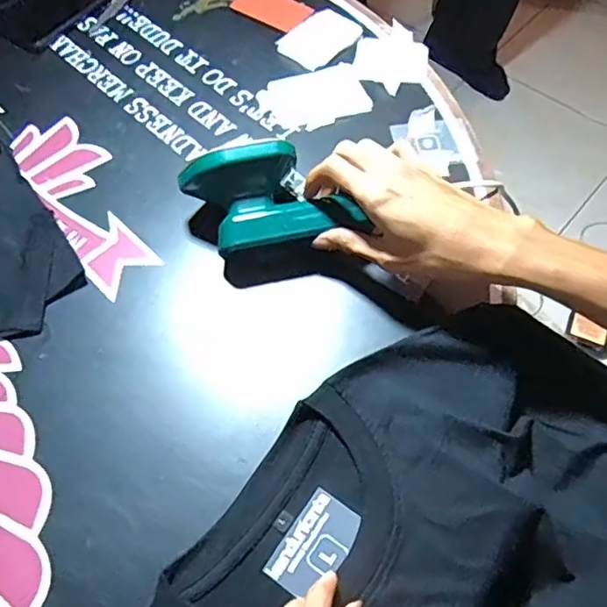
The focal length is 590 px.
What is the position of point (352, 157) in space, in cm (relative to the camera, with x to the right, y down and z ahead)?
(3.7, -11.0, 44.4)

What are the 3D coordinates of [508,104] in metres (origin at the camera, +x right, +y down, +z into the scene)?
(0.469, -0.455, 1.345)

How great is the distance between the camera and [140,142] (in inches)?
22.50

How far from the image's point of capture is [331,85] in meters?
0.595

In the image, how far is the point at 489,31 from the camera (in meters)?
1.411

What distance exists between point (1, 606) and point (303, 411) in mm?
230

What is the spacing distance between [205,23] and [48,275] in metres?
0.344

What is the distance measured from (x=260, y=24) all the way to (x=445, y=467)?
51.1 centimetres

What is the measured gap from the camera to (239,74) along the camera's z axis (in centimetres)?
61.3

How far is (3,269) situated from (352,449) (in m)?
0.324

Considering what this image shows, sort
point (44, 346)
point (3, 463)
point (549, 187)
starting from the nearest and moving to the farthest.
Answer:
1. point (3, 463)
2. point (44, 346)
3. point (549, 187)

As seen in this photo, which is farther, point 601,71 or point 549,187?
point 601,71

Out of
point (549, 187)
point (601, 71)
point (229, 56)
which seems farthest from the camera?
point (601, 71)

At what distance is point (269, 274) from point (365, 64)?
272 mm

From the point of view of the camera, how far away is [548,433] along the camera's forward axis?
43.4 cm

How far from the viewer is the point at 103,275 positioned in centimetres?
49.7

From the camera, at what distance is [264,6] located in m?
0.661

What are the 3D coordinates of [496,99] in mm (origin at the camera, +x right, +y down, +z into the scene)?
(444, -470, 1354)

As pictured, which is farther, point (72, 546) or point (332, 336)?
point (332, 336)

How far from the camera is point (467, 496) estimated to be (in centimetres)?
39.1

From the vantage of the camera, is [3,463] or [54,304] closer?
[3,463]

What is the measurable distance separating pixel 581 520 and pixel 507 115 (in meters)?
1.128

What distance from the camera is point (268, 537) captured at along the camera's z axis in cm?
38.2
